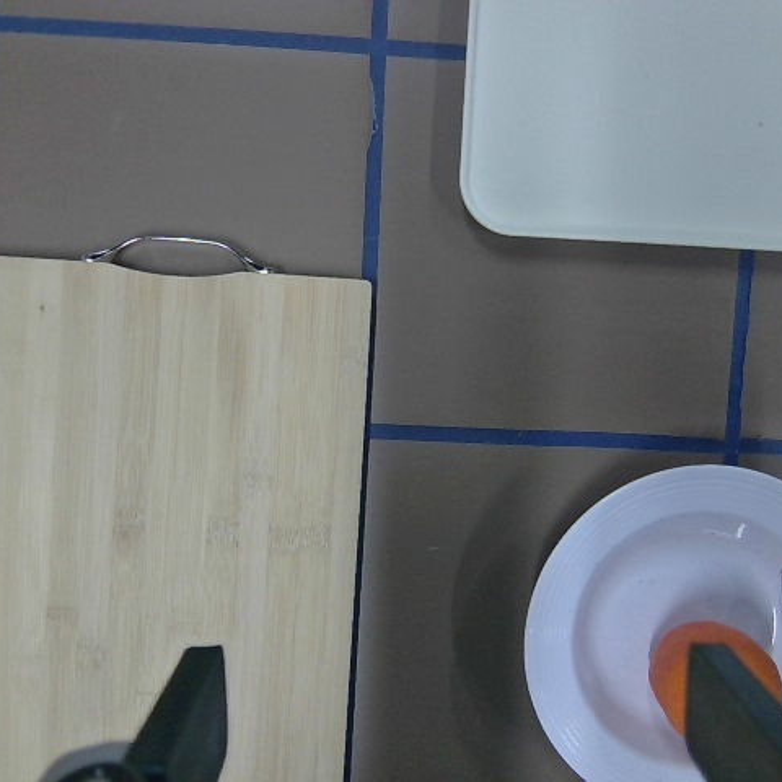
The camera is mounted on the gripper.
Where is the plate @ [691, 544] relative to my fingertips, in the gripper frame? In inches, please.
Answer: In the gripper frame, the offset from the fingertips to the plate @ [691, 544] is 7.0 in to the right, 3.0 in down and 12.6 in forward.
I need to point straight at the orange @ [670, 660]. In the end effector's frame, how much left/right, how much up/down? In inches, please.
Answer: Move 6.2 in to the right and 5.5 in down.
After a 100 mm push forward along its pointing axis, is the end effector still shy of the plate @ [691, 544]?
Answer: yep
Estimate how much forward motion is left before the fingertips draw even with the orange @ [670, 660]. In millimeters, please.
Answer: About 292 mm, forward only.
